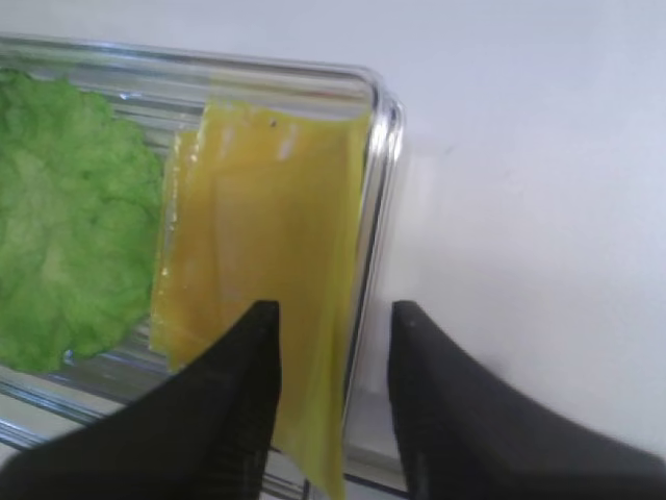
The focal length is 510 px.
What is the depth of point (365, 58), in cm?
20.1
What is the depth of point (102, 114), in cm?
20.1
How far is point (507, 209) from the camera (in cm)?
18.6
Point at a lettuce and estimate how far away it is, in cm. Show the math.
Position in the image: (81, 176)
Edge pixels: (80, 92), (80, 356)
Size in pixels = 356 − 92 = 264 px
True size ≈ 10.6 cm
Distance = focal length × true size ÷ size in pixels = 510 × 10.6 ÷ 264 = 20.5 cm
